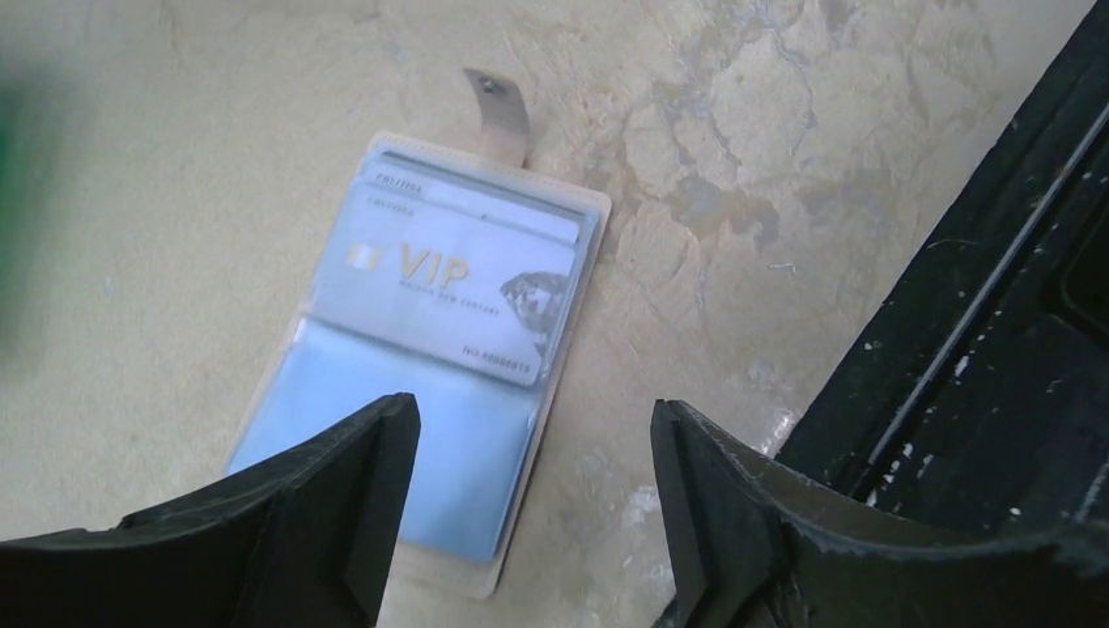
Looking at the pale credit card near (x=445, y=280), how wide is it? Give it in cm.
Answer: I'd estimate 6.4 cm.
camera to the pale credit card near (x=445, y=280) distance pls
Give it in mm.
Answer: I'd say 208 mm.
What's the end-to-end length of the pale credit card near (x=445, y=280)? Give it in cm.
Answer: Looks like 9.2 cm.
